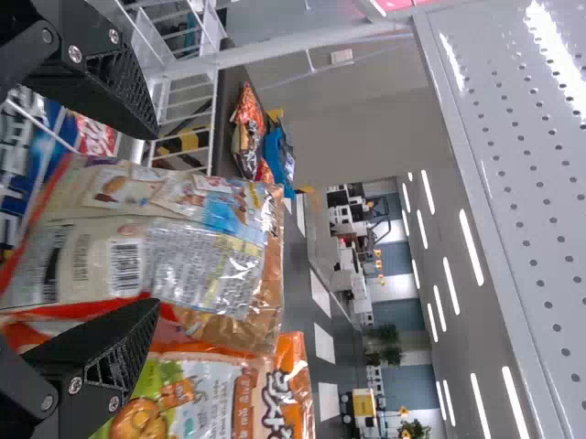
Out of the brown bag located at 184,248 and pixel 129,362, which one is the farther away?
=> It would be the brown bag located at 184,248.
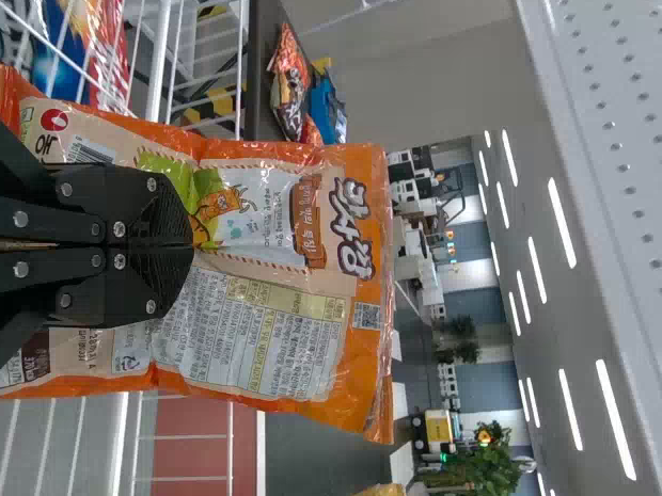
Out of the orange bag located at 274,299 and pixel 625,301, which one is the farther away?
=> It would be pixel 625,301.
